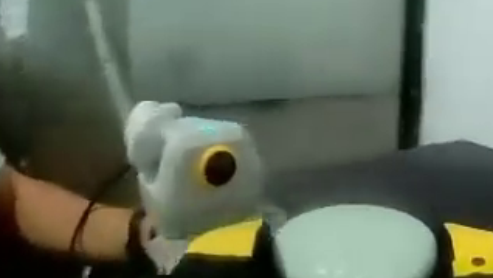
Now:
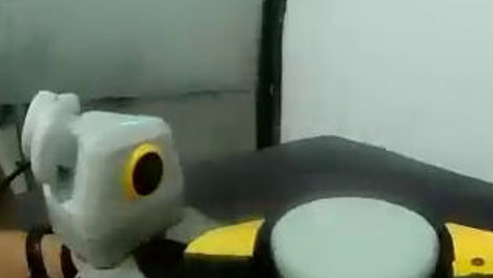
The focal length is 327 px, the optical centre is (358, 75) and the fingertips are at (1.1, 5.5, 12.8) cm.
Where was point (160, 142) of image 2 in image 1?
[234, 143]
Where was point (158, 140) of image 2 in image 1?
[233, 142]
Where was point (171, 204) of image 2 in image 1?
[246, 194]
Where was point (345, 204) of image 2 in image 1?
[345, 211]
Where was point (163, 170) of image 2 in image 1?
[236, 166]
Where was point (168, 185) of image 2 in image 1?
[242, 179]
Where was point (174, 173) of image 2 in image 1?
[250, 169]
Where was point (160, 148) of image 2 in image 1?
[233, 148]
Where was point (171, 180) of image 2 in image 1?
[246, 175]
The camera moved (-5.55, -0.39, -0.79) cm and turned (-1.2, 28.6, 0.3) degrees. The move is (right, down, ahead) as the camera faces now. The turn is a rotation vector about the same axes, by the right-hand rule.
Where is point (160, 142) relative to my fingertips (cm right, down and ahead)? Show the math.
Match in image 1: (234, 143)
Lens distortion: too large to triangulate
Depth ≈ 13.5 cm
Right of the camera ≈ -9.6 cm
Down from the camera ≈ 3.2 cm
Offset = (right, down, depth) − fingertips = (-9.6, 3.2, 13.5) − (1.1, 5.5, 12.8) = (-10.7, -2.3, 0.7) cm
Between the fingers? no
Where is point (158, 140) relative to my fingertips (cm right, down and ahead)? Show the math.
Match in image 1: (233, 142)
Lens distortion: too large to triangulate
Depth ≈ 13.4 cm
Right of the camera ≈ -9.6 cm
Down from the camera ≈ 3.1 cm
Offset = (right, down, depth) − fingertips = (-9.6, 3.1, 13.4) − (1.1, 5.5, 12.8) = (-10.7, -2.4, 0.6) cm
Between the fingers? no
